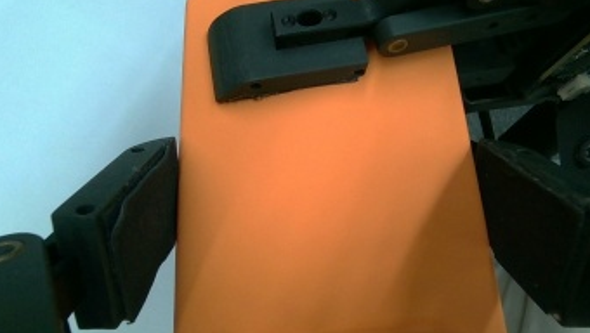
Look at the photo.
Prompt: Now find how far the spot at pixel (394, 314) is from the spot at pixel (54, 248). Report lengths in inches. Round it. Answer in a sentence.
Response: The Euclidean distance from the spot at pixel (54, 248) to the spot at pixel (394, 314) measures 3 inches.

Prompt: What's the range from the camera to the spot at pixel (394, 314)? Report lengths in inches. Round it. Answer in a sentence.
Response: The camera is separated from the spot at pixel (394, 314) by 3 inches.

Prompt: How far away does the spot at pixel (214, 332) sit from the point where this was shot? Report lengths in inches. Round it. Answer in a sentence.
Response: From the viewpoint of this photo, the spot at pixel (214, 332) is 3 inches away.

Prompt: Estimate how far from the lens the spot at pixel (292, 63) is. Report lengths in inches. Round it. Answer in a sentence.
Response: The spot at pixel (292, 63) lies at roughly 3 inches from the camera.

